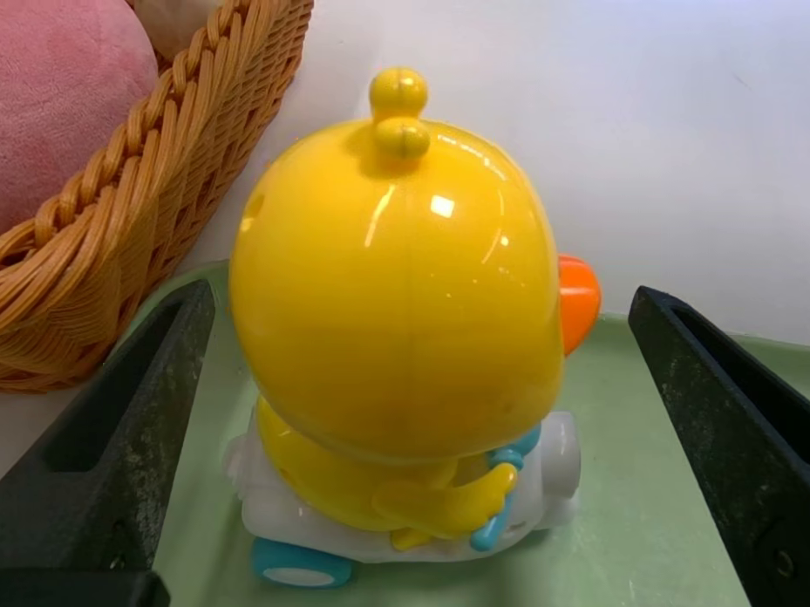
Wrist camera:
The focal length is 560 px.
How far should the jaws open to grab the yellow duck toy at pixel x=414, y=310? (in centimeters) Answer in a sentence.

The physical width of the yellow duck toy at pixel x=414, y=310 comes out to 5.3 centimetres.

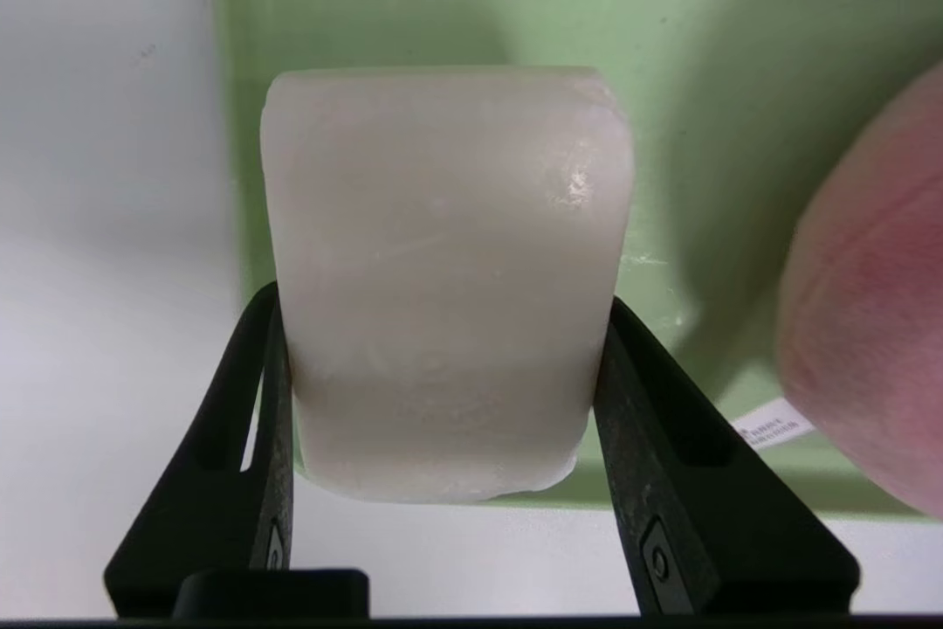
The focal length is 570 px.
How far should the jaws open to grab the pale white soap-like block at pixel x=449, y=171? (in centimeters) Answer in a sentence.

The physical width of the pale white soap-like block at pixel x=449, y=171 comes out to 6.3 centimetres.

